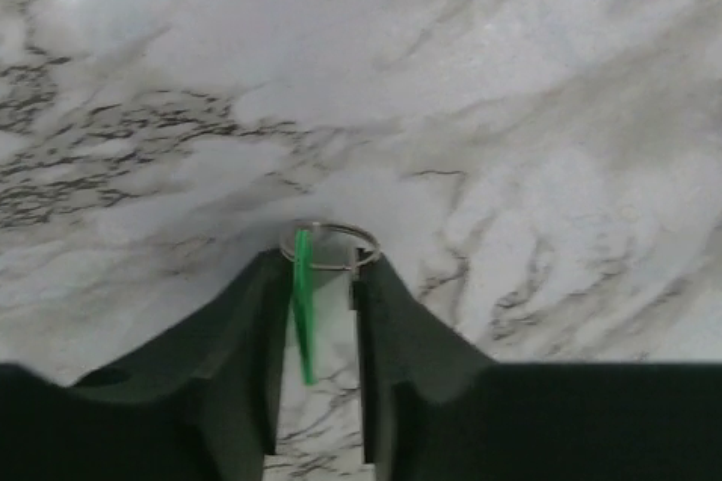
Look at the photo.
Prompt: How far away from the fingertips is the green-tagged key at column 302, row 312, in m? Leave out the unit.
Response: 0.014

